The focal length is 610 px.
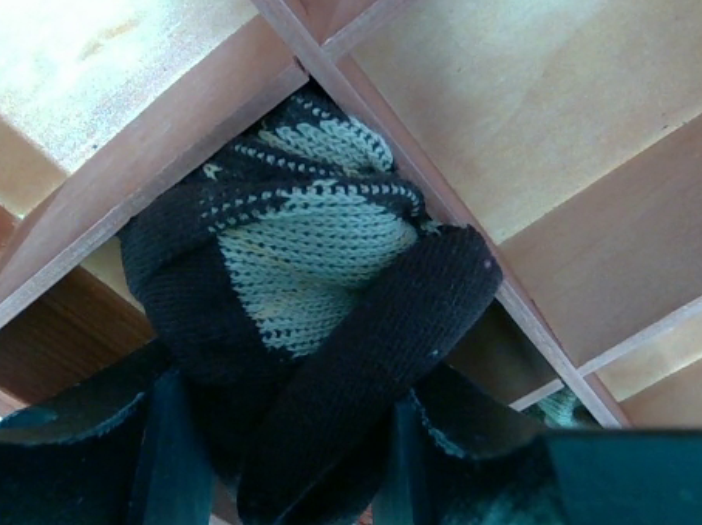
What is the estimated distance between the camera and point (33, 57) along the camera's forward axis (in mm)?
120

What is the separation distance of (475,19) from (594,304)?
0.067 m

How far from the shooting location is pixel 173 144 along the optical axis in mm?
95

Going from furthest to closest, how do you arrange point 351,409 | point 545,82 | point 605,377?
point 605,377 > point 545,82 > point 351,409

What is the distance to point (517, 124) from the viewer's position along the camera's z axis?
143 mm

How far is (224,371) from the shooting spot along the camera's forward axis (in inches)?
3.70

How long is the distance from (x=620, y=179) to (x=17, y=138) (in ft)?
0.466

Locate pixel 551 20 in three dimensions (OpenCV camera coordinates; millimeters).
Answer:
(43, -53, 131)

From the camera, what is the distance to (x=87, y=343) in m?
0.136

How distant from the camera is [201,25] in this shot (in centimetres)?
12.1

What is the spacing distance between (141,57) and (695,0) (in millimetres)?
120

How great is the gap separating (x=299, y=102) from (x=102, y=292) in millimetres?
88

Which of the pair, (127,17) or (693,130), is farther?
(693,130)

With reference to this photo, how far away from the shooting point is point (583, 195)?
0.155 m

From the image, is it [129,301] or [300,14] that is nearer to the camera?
[300,14]

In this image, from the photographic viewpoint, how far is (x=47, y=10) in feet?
0.378

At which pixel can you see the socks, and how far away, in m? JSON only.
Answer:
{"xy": [310, 249], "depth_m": 0.092}

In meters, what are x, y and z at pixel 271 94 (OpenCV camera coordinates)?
(-0.011, -0.024, 0.085)
